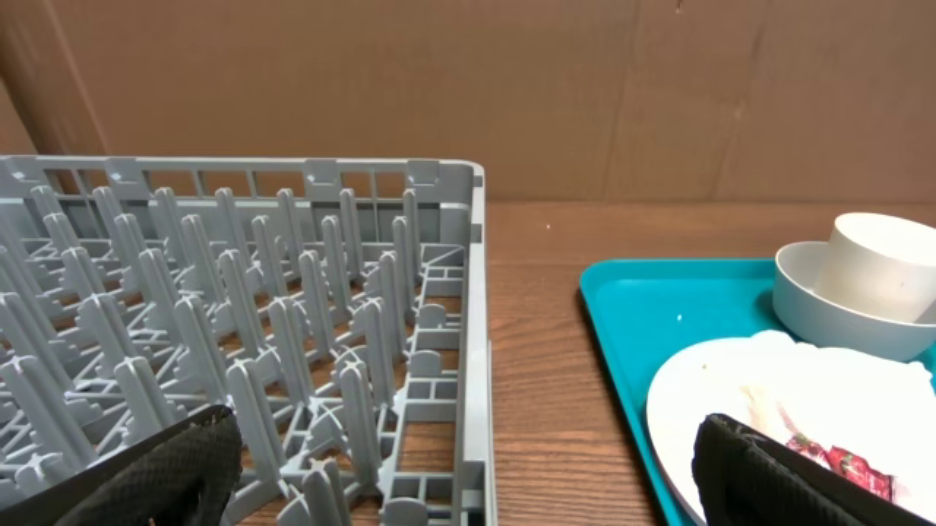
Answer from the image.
Operator: In gripper-forward terms, how far away is the teal tray at (667, 304) from the tips?
A: 28.5 cm
B: 13.1 cm
Robot: A: 28.5 cm
Operator: In gripper-forward terms, how far away is the white cup at (875, 278) from the tips?
A: 21.2 cm
B: 12.2 cm
Robot: A: 21.2 cm
Operator: In gripper-forward terms, how far away is the bowl at (827, 323) from the tips?
A: 21.9 cm
B: 11.1 cm
Robot: A: 21.9 cm
